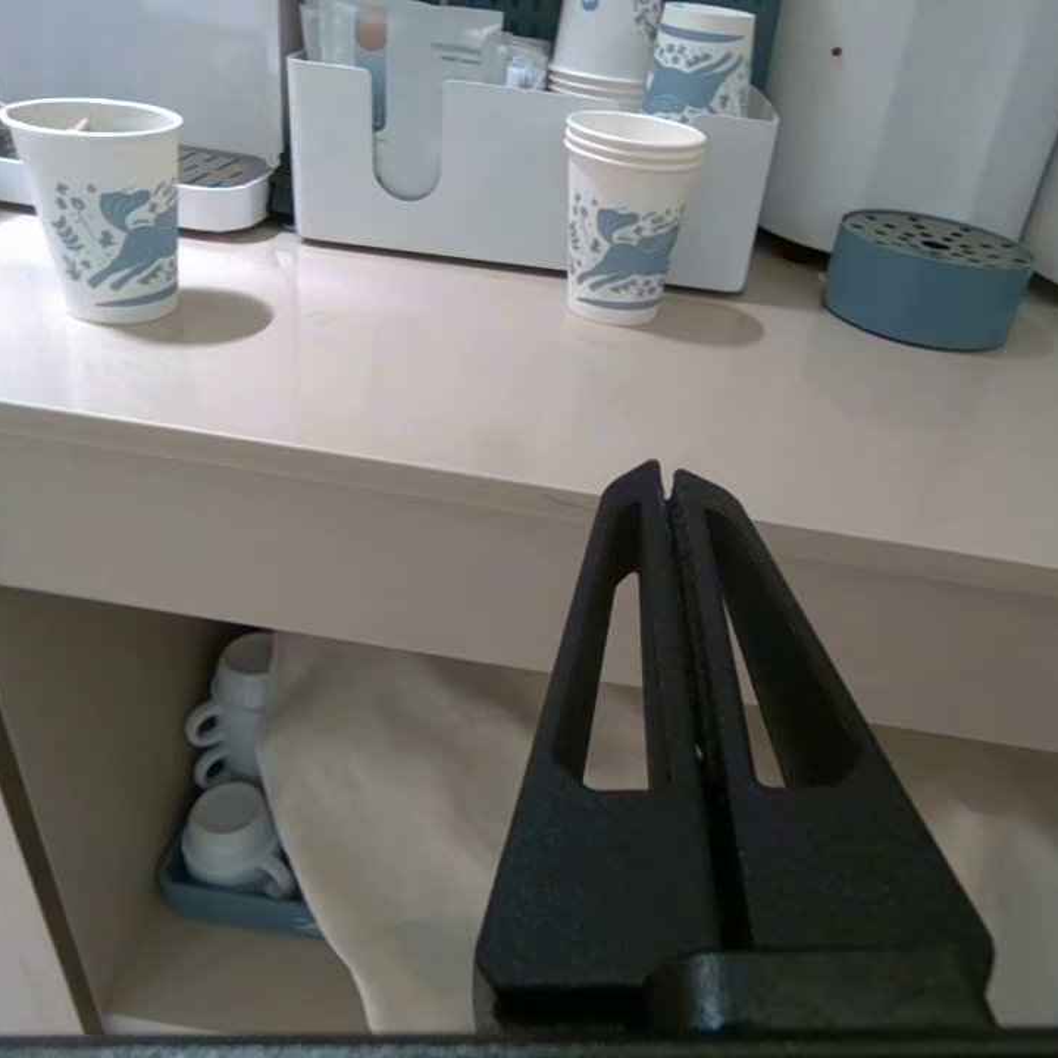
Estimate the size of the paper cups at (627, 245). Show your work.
True size ≈ 11.3 cm
Edge pixels: (622, 324), (637, 112)
Apparent size = √((637 − 622)² + (324 − 112)²) = 213 px
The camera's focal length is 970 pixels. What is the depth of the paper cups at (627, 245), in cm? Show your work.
Distance from the camera = focal length × true size ÷ apparent size = 970 × 11.3 ÷ 213 = 51.5 cm
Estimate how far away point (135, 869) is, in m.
0.693
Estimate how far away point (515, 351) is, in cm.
49.2
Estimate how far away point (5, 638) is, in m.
0.498
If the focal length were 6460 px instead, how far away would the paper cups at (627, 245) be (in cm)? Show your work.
Distance from the camera = focal length × true size ÷ apparent size = 6460 × 11.3 ÷ 213 = 342.7 cm
